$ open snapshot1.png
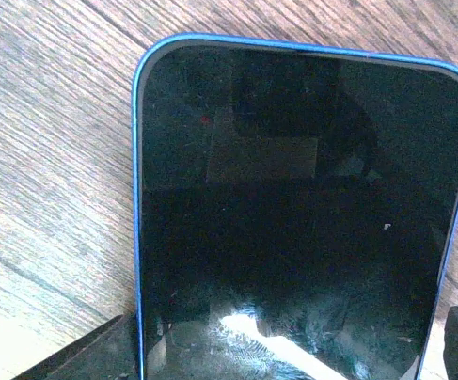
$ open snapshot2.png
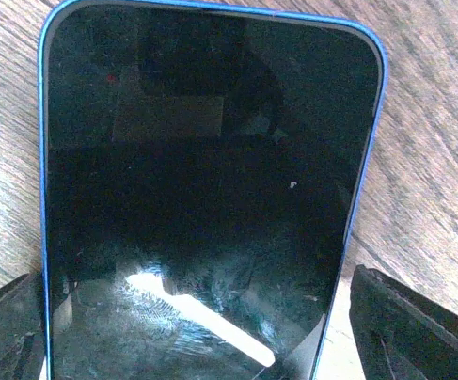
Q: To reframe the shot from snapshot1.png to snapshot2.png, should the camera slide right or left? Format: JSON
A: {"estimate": "right"}
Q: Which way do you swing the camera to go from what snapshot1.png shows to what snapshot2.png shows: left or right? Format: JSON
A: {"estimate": "right"}
